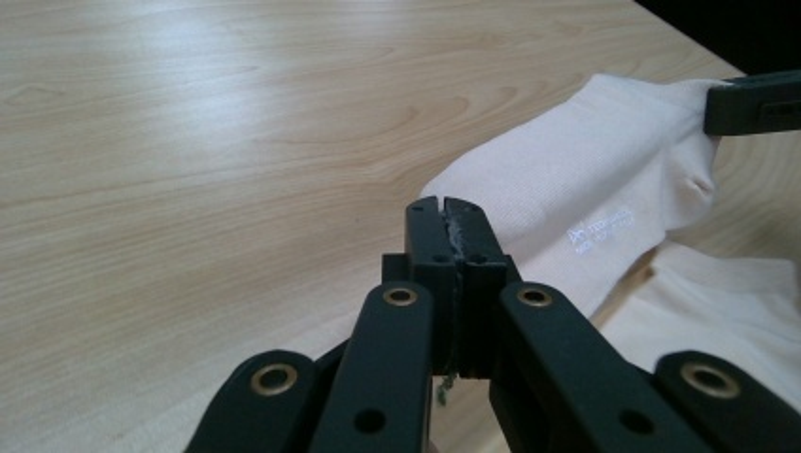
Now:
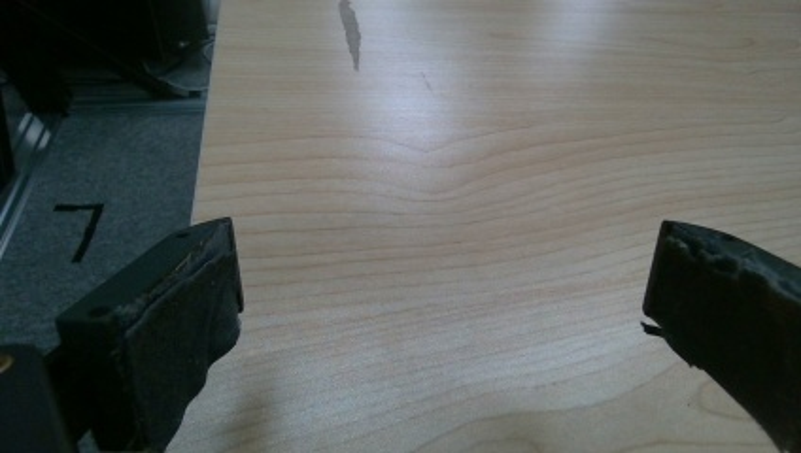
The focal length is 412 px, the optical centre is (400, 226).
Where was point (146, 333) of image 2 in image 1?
on the gripper
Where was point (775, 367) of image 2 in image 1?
on the gripper
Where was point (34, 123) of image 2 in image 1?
out of view
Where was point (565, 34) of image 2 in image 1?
[103, 171]
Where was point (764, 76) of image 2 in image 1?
[409, 182]
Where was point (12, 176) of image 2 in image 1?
out of view
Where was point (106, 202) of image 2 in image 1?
out of view
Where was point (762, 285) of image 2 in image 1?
on the gripper
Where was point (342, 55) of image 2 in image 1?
out of view
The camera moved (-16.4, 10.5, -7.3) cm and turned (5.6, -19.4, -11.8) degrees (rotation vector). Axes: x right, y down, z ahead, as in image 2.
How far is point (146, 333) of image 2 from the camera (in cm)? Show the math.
In image 1: it moves with the camera, so can't triangulate
Depth by eye ≈ 5.9 cm
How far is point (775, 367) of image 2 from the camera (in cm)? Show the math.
In image 1: it moves with the camera, so can't triangulate
Depth by eye ≈ 6.4 cm
